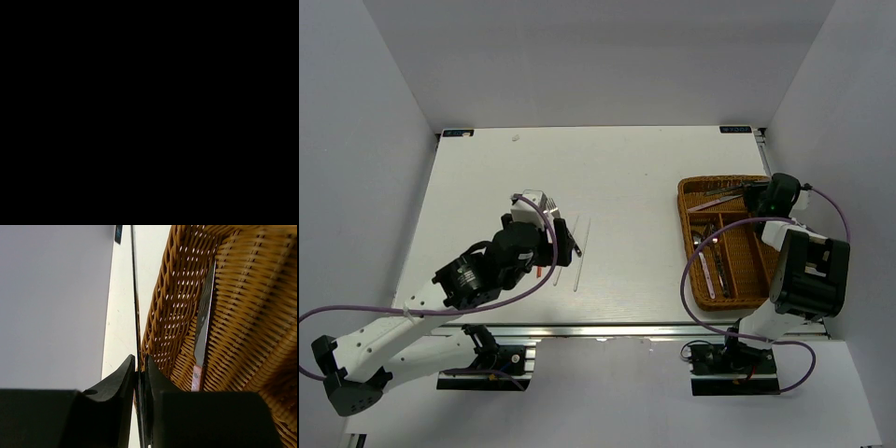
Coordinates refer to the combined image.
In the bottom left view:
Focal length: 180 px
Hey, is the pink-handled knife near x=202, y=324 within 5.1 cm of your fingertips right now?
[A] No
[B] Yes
[A]
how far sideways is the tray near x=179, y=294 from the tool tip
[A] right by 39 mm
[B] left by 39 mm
[A]
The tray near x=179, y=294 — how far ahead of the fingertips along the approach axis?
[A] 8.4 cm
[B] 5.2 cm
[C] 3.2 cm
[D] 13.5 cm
[A]
